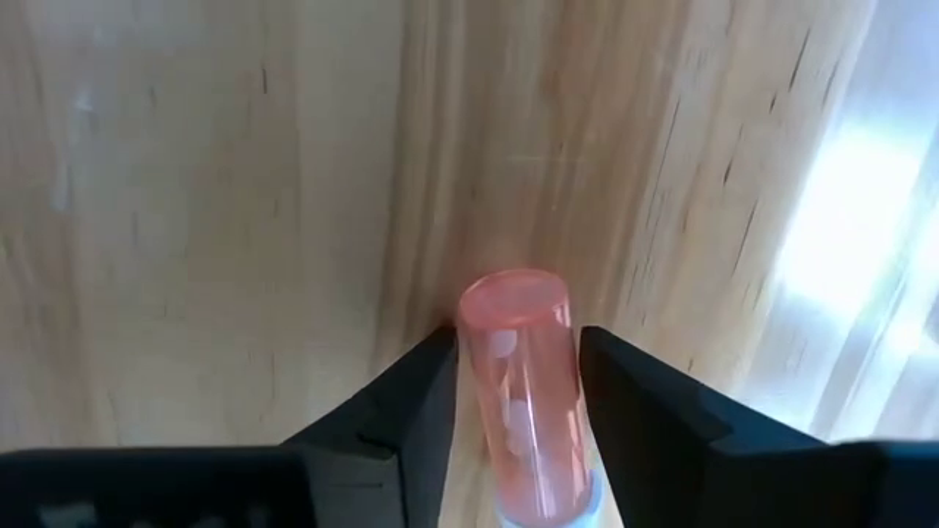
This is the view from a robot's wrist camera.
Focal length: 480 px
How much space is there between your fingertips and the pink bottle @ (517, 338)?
1.7 centimeters

